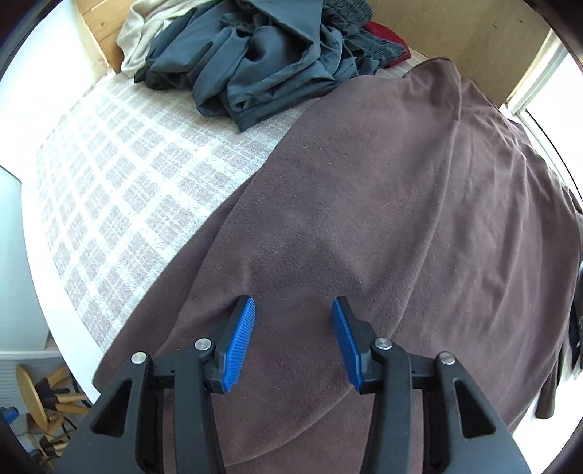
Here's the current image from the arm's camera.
Question: Where along the depth axis is the point at (263, 357), counting from the camera, in cm?
Answer: 10.4

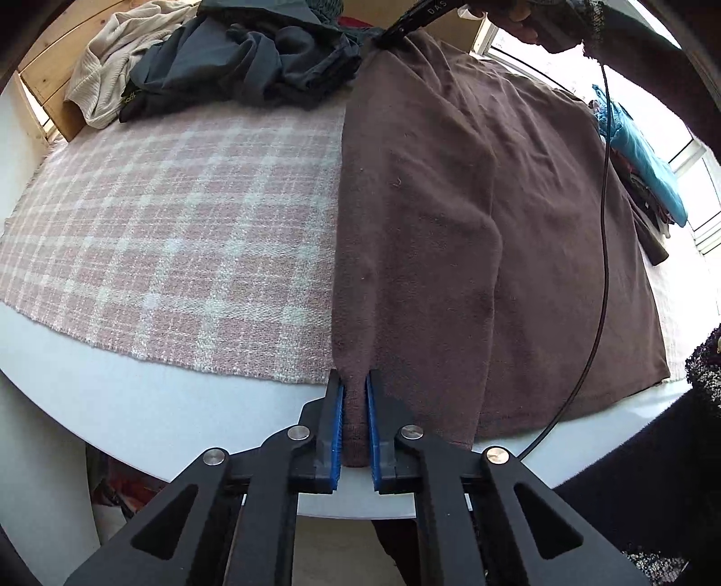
Question: Where along the depth axis is the point at (509, 169), counting from the camera, in cm?
Answer: 19.0

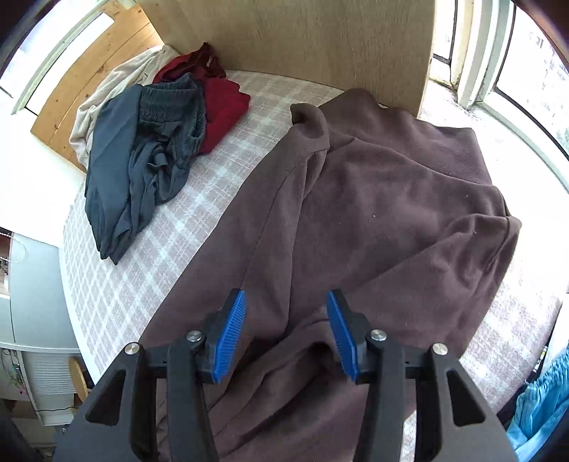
Question: Where along the depth axis is the point at (213, 291), counting from the camera, in cm?
Answer: 16.1

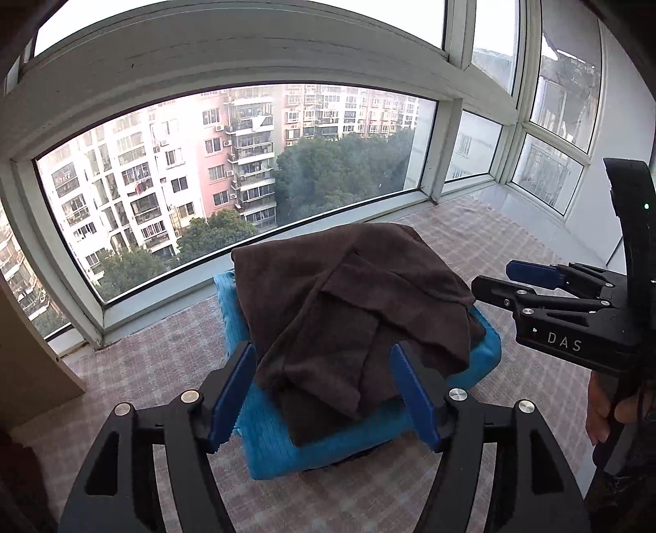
Question: Where along the depth axis is the point at (425, 145), counting from the camera, in cm?
Answer: 57.2

